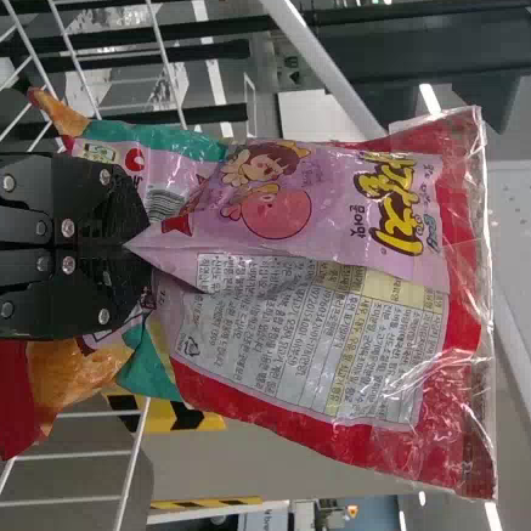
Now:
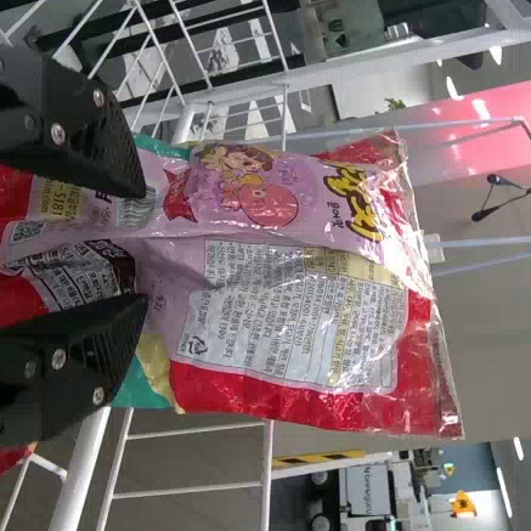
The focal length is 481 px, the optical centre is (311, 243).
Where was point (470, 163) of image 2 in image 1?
hidden
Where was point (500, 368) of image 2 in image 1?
hidden
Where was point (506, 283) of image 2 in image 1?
hidden
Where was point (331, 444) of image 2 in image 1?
[229, 489]
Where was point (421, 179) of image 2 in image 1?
hidden
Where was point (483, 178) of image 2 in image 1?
hidden
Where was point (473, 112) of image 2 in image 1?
hidden
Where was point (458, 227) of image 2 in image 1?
hidden
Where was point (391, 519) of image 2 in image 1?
out of view
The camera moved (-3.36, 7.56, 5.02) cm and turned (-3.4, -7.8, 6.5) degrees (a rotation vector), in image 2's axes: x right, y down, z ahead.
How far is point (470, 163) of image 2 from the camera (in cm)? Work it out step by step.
Same point in image 1: hidden, so can't triangulate
Depth by eye ~ 178.9 cm
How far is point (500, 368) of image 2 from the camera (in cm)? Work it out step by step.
Same point in image 1: hidden, so can't triangulate
Depth by eye ~ 141.7 cm
